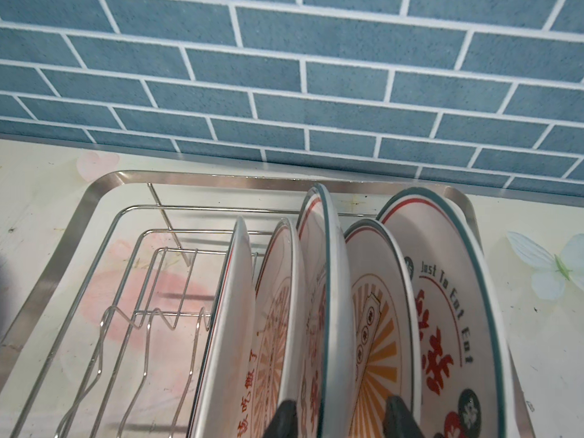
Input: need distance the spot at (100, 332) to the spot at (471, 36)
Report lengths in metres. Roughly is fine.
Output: 0.44
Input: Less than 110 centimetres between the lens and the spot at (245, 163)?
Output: yes
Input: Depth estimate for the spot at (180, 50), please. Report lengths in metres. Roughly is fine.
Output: 0.35
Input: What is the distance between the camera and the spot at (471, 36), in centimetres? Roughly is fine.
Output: 27
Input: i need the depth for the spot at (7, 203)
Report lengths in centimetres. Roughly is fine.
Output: 43
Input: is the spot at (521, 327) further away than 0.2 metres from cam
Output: yes
